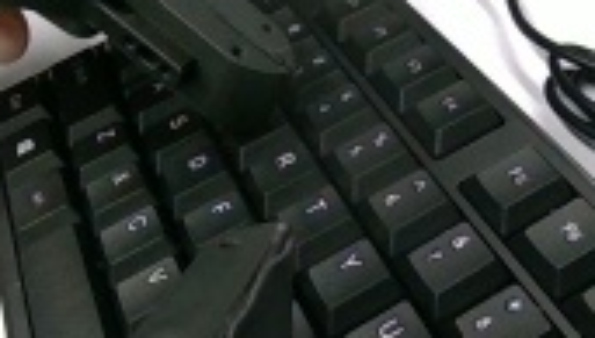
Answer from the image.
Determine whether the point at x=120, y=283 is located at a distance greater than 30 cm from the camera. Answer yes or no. No.
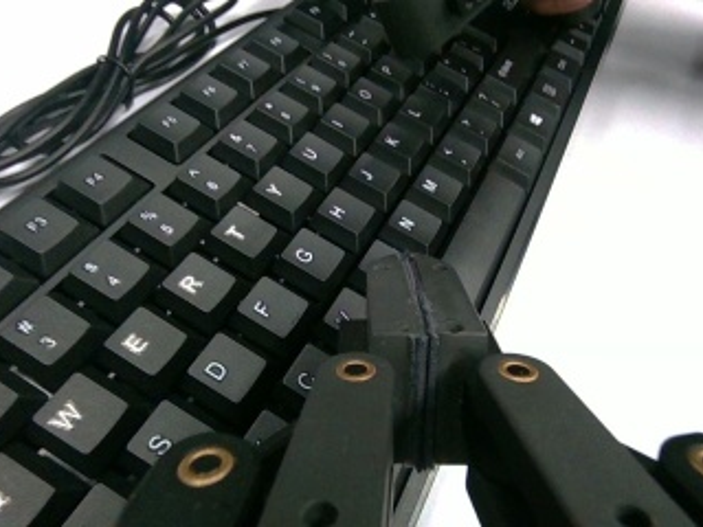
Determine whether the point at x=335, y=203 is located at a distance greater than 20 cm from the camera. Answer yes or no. No.
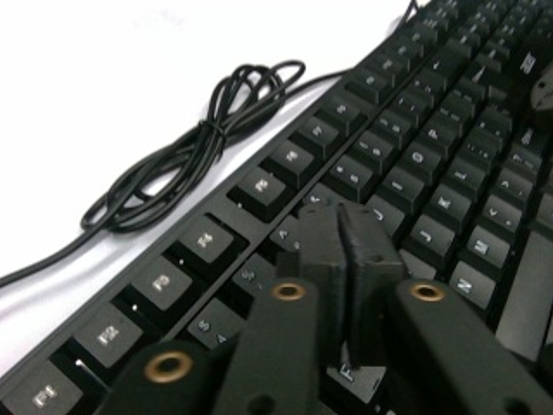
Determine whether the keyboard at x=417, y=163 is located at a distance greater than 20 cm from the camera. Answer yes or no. No.
